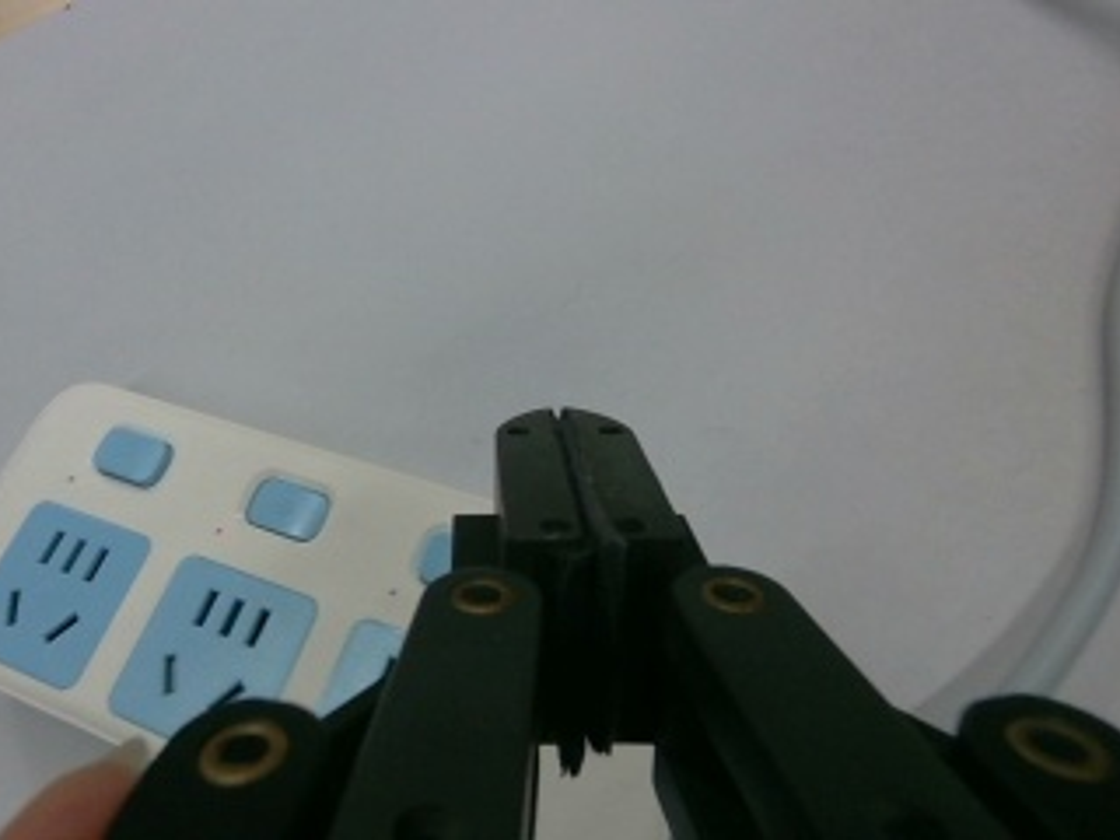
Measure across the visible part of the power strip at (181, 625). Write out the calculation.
Real size ≈ 6.8 cm
Edges: (147, 739), (241, 427)
Size in the image = √((241 - 147)² + (739 - 427)²) = 326 px
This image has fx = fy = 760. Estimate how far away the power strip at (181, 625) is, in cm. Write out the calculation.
Distance from the camera = focal length × real size / size in the image = 760 × 6.8 / 326 = 15.9 cm
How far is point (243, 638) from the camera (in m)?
0.153
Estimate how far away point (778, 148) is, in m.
0.233
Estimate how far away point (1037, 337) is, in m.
0.195
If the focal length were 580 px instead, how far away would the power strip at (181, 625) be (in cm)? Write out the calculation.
Distance from the camera = focal length × real size / size in the image = 580 × 6.8 / 326 = 12.1 cm
